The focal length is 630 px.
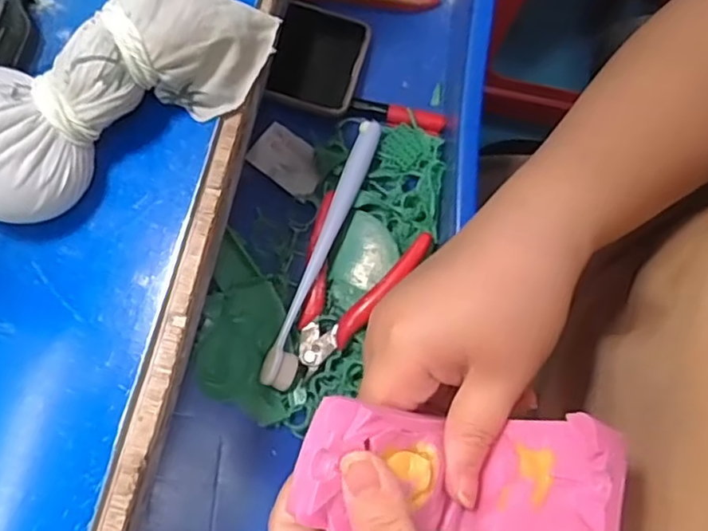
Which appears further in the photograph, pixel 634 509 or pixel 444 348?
pixel 634 509

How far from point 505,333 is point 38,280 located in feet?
0.65

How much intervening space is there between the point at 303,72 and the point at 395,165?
0.16m

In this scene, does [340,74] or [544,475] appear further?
[340,74]

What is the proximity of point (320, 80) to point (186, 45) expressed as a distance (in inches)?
11.62

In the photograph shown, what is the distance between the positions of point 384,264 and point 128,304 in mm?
200

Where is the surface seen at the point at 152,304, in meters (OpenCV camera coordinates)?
(-0.087, 0.017, 0.269)

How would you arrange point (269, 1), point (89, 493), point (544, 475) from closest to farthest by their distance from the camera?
point (544, 475), point (89, 493), point (269, 1)

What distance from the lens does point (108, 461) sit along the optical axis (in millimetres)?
253

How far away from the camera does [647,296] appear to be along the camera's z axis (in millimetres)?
297

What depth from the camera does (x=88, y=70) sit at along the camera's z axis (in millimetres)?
239

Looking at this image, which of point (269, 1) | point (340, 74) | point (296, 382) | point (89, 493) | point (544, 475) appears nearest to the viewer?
point (544, 475)

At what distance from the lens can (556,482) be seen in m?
0.22

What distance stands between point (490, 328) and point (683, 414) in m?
0.08

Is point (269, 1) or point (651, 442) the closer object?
point (651, 442)

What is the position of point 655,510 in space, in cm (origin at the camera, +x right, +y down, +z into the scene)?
(12.0, 9.7, 25.8)

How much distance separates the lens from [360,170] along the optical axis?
421 millimetres

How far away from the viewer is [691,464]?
24.3 centimetres

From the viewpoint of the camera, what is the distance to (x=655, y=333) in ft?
0.90

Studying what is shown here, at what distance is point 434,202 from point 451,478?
8.27 inches

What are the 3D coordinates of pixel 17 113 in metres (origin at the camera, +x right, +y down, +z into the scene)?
(-0.131, -0.059, 0.238)

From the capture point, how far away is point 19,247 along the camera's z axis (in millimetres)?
273

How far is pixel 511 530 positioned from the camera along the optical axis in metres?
0.23
